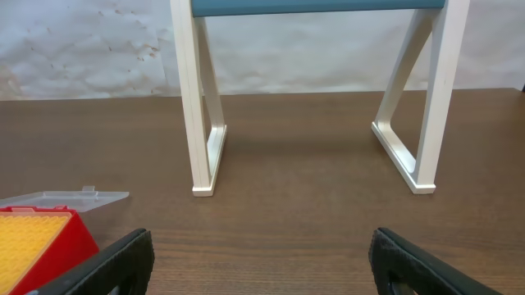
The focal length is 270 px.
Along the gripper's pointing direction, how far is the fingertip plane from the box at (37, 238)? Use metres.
0.096 metres
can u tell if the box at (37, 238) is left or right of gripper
left
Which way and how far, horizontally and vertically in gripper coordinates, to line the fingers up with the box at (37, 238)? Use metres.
0.203 metres to the left / 0.110 metres down
